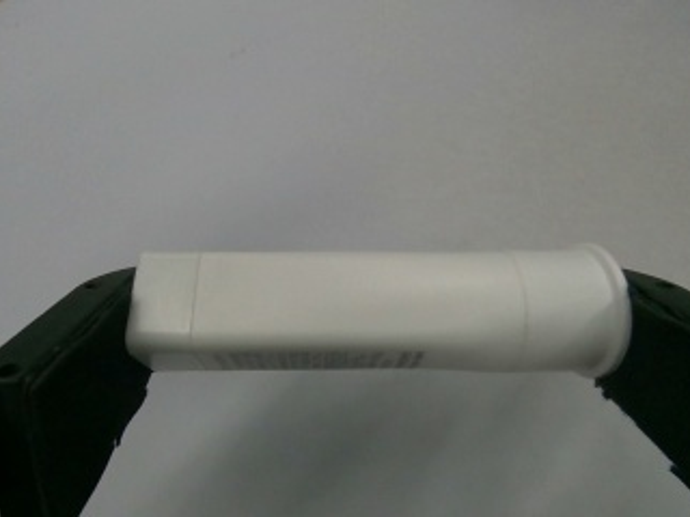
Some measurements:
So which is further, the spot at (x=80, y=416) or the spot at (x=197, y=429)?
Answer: For the spot at (x=80, y=416) versus the spot at (x=197, y=429), the deeper object is the spot at (x=197, y=429).
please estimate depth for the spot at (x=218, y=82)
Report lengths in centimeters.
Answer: The depth of the spot at (x=218, y=82) is 22.4 centimeters.
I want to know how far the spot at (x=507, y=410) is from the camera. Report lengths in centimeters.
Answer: From where the picture was taken, the spot at (x=507, y=410) is about 13.2 centimeters away.
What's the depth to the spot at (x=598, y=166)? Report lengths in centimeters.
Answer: The spot at (x=598, y=166) appears at a camera distance of 17.8 centimeters.
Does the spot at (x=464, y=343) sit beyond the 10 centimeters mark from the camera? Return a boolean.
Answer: false
